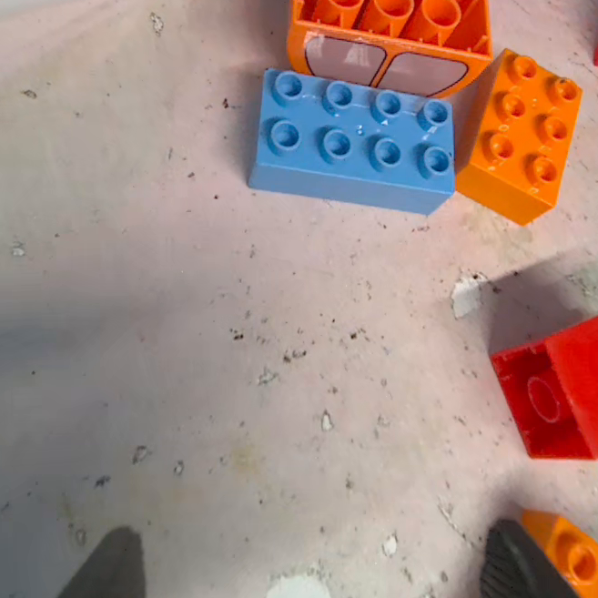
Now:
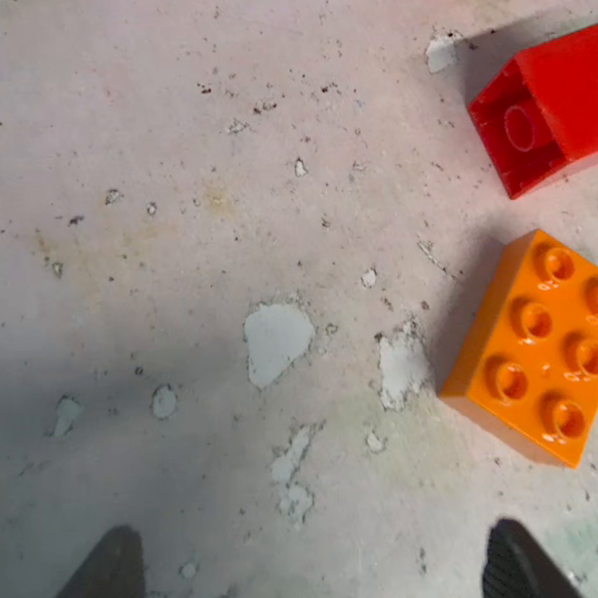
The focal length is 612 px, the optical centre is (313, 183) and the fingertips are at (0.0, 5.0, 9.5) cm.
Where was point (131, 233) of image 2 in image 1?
[157, 496]
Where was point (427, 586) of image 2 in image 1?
out of view
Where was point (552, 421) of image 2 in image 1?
out of view
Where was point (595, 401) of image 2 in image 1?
out of view
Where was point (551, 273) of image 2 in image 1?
[572, 567]
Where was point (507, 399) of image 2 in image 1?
out of view
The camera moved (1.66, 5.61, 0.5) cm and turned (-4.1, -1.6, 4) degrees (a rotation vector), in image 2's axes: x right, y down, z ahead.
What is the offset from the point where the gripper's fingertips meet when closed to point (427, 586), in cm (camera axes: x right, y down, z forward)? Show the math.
Match in image 1: out of view, so can't triangulate
Depth by eye: about 15.2 cm
Right of the camera: about 2.8 cm
Down from the camera: about 9.3 cm
From the fingertips = (right, down, depth) - fingertips = (2.8, 9.3, 15.2) - (0.0, 5.0, 9.5) = (2.8, 4.3, 5.7) cm
Between the fingers? no
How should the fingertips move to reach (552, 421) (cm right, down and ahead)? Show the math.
Match in image 1: out of view, so can't triangulate
Depth by eye: about 14.7 cm
Right of the camera: about 5.7 cm
Down from the camera: about 5.3 cm
From the fingertips = (right, down, depth) - fingertips = (5.7, 5.3, 14.7) - (0.0, 5.0, 9.5) = (5.7, 0.3, 5.2) cm
Between the fingers? no
